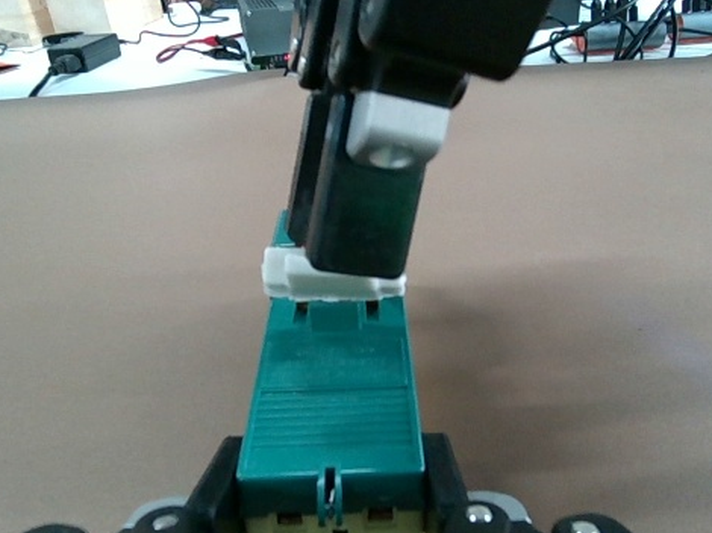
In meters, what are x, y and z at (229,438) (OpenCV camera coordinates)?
(-0.034, 0.046, 0.159)

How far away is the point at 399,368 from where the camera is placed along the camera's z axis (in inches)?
6.05

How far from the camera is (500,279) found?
241 mm

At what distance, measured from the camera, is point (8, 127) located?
0.495 meters

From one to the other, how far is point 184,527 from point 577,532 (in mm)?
74

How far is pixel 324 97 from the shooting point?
15.7cm

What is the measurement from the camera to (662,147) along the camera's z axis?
0.357 m

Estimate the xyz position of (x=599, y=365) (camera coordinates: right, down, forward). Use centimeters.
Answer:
(8.0, 3.3, 19.2)

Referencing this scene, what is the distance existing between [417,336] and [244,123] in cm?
30.0

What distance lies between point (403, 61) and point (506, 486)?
112mm

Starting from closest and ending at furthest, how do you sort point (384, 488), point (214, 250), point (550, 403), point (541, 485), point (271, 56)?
point (384, 488) < point (541, 485) < point (550, 403) < point (214, 250) < point (271, 56)

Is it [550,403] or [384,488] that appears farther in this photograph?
[550,403]

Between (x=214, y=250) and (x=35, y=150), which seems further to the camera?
(x=35, y=150)

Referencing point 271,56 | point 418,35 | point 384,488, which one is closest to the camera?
point 418,35

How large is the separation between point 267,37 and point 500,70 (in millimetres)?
629

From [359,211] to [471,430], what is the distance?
0.275ft

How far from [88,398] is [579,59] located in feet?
1.917

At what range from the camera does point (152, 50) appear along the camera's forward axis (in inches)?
30.90

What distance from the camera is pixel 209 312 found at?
236 mm

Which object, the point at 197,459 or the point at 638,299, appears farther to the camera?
the point at 638,299

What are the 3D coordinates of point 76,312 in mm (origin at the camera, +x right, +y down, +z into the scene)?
(-114, 19, 244)

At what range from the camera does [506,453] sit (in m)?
0.165

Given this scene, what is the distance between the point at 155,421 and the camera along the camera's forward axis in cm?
18.7
